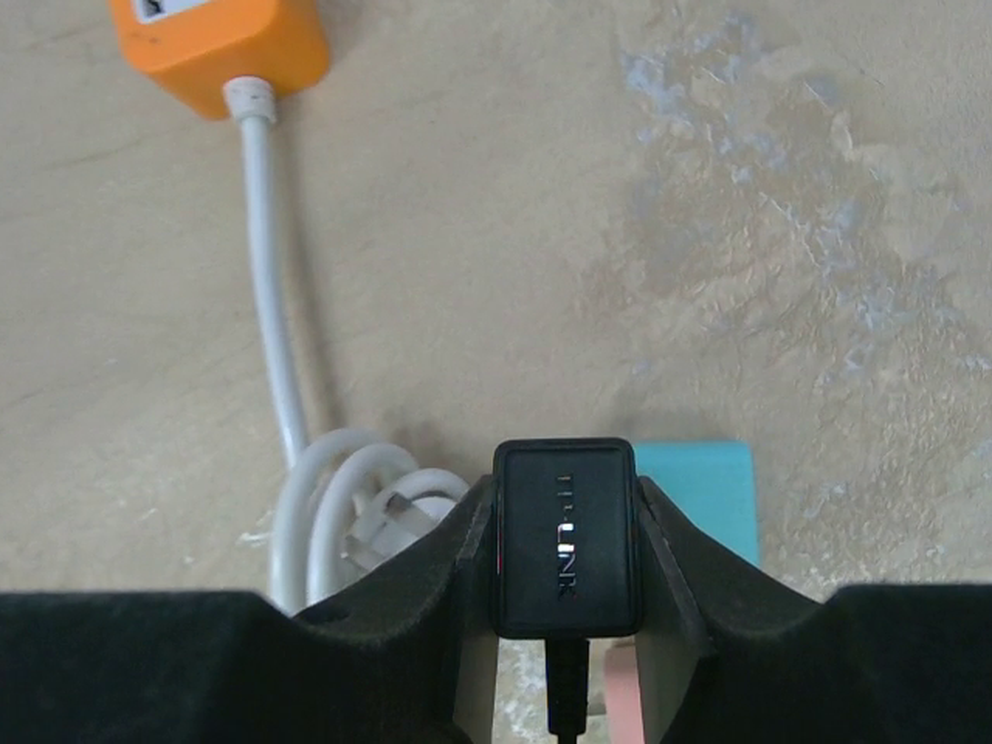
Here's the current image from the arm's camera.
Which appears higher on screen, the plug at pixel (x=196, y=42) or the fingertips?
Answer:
The plug at pixel (x=196, y=42).
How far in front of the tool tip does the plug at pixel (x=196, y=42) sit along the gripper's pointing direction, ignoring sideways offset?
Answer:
116 mm.
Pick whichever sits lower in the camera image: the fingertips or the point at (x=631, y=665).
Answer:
The point at (x=631, y=665).
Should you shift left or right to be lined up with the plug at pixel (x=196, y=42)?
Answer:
Left.
